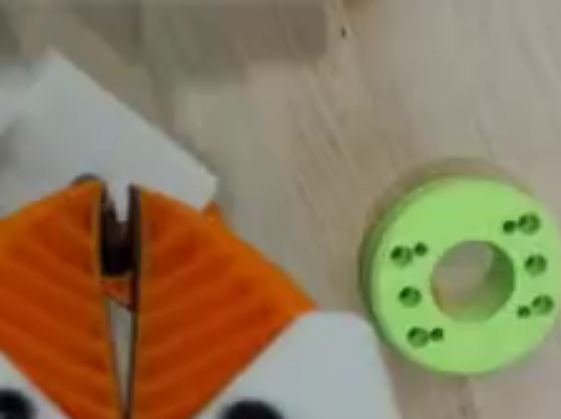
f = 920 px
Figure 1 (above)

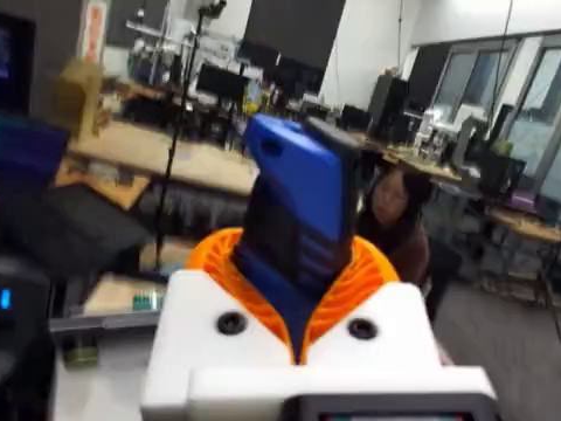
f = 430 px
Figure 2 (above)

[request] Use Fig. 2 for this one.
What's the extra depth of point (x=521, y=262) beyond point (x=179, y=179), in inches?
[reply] 67.7 inches
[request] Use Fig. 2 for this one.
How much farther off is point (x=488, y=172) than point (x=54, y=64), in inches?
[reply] 45.8 inches
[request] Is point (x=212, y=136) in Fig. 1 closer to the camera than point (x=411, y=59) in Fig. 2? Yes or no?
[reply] Yes
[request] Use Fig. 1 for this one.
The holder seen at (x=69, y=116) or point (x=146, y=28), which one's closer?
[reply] The holder seen at (x=69, y=116)
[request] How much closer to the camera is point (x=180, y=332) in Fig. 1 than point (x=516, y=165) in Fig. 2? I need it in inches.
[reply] 133.2 inches
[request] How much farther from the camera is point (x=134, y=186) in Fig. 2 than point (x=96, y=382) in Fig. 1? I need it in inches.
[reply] 65.9 inches
